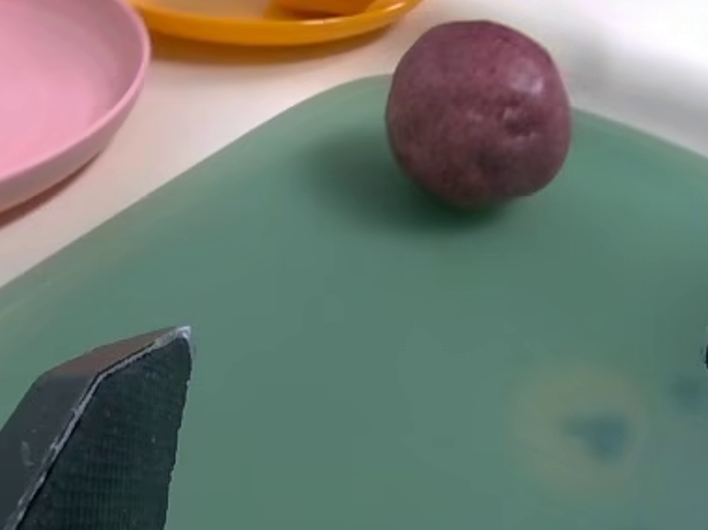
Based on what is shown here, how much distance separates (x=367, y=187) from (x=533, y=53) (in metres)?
0.07

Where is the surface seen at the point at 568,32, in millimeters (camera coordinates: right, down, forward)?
(115, -124, 392)

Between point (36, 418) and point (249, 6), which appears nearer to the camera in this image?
point (36, 418)

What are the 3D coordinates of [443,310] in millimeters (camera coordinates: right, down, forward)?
(27, 14, 218)

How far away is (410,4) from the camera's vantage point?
0.37m

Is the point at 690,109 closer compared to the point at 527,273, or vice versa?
the point at 527,273

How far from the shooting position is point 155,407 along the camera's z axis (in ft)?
0.29

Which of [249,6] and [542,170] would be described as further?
[249,6]

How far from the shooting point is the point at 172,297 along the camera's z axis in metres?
0.22

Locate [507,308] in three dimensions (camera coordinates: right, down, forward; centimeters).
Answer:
(4.6, 1.3, 22.0)

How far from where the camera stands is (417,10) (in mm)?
397

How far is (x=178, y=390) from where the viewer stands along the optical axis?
0.10 meters

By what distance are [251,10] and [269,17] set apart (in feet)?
0.04

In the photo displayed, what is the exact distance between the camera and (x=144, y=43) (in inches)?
11.49

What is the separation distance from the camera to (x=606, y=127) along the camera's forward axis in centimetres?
31.1

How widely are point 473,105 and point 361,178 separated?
0.06 metres

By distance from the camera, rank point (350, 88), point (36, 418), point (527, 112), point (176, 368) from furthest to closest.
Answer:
point (350, 88) > point (527, 112) > point (176, 368) > point (36, 418)

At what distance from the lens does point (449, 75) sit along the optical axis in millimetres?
223

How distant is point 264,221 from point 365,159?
5.2cm

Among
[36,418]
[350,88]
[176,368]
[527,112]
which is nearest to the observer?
[36,418]

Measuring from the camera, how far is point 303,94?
31.9 cm

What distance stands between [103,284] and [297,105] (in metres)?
0.12

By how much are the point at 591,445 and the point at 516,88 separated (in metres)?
0.11
